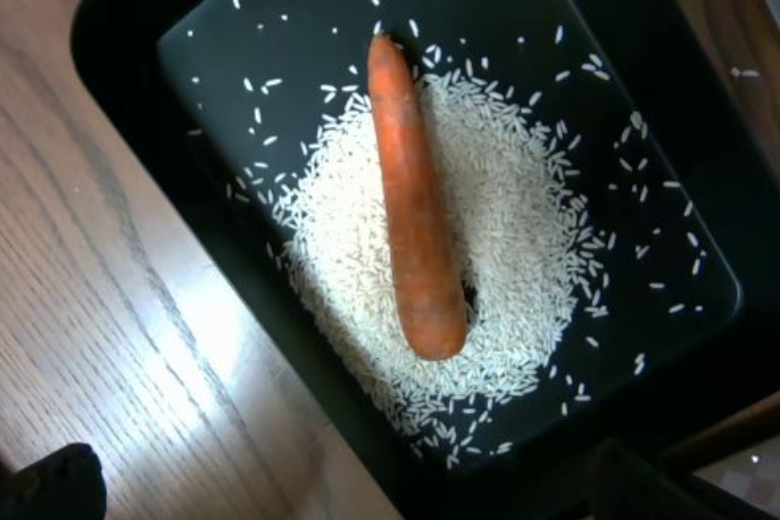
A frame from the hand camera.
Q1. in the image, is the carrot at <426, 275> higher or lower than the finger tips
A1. The carrot at <426, 275> is higher in the image.

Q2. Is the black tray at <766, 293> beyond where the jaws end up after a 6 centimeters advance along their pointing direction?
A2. yes

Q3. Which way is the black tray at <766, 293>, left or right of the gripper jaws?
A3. Right.

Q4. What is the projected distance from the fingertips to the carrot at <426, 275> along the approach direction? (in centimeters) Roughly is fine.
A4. Close to 12 centimeters.

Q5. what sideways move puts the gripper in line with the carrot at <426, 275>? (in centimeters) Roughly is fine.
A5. 4 centimeters to the right.

